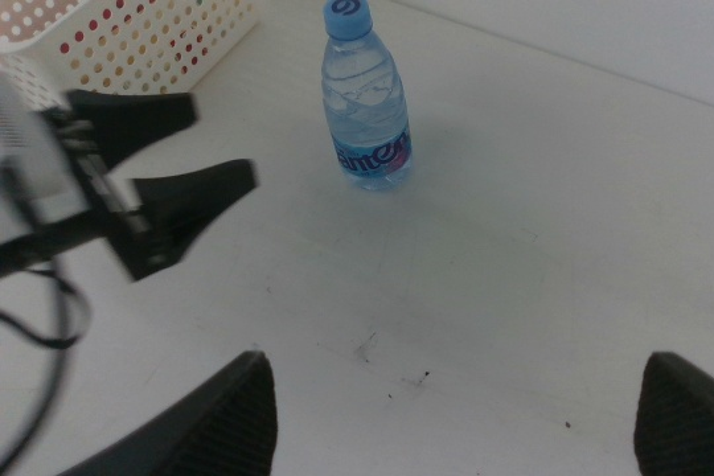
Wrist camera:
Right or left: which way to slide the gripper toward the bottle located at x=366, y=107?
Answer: The answer is left.
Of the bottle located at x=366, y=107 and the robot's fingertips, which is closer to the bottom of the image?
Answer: The robot's fingertips are closer to the bottom edge than the bottle located at x=366, y=107.
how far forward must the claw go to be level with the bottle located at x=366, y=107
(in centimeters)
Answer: Something like 36.0cm.
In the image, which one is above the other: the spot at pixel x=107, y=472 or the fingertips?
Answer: In the image, the fingertips are above the spot at pixel x=107, y=472.
